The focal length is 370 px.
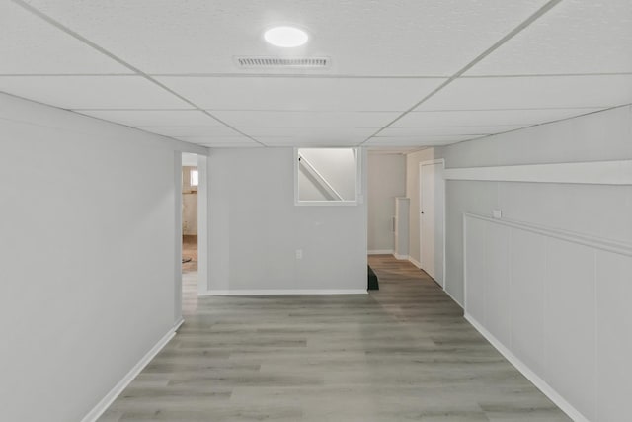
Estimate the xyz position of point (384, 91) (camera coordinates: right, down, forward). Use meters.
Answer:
(0.32, -0.56, 1.75)

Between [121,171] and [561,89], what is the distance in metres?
2.94

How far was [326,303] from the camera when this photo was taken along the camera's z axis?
499 centimetres

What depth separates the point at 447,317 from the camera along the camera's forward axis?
14.6 feet

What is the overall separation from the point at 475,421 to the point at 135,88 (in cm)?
285

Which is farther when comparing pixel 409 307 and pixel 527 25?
pixel 409 307

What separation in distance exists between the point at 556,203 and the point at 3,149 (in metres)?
3.45

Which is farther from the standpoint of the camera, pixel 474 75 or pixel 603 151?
pixel 603 151

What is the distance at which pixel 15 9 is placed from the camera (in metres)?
0.91

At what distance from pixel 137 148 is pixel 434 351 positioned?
3262mm

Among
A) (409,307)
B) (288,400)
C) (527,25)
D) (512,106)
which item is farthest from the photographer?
(409,307)

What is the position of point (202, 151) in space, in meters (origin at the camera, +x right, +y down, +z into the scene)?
(-1.50, -0.78, 4.94)

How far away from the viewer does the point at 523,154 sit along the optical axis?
3.16 meters

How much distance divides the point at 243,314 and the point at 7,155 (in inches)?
127

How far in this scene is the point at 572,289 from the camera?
8.45 feet

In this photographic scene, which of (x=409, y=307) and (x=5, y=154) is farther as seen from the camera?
(x=409, y=307)

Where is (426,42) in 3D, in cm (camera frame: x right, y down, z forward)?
(33, -50, 112)

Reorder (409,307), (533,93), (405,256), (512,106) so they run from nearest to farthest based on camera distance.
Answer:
(533,93)
(512,106)
(409,307)
(405,256)

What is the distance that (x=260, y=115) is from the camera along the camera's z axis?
8.07 ft

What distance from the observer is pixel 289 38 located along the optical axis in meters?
1.10

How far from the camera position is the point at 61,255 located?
227 cm

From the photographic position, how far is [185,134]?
3.60m

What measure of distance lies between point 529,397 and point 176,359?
2959 mm
